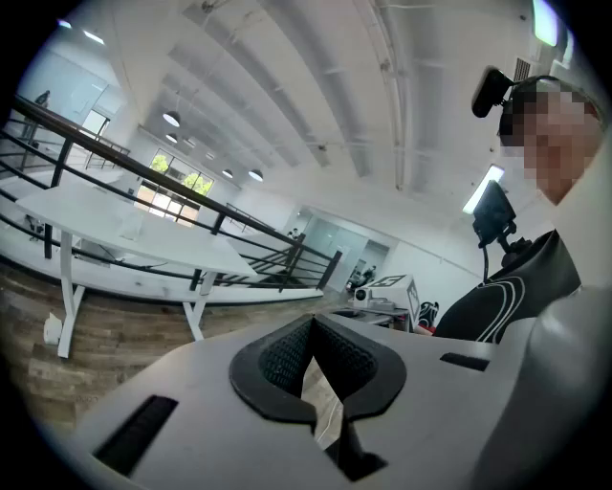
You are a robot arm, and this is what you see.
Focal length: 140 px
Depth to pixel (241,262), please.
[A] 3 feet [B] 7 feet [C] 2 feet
A
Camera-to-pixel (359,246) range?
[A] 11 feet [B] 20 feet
B
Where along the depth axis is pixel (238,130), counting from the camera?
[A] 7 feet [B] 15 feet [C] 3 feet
B
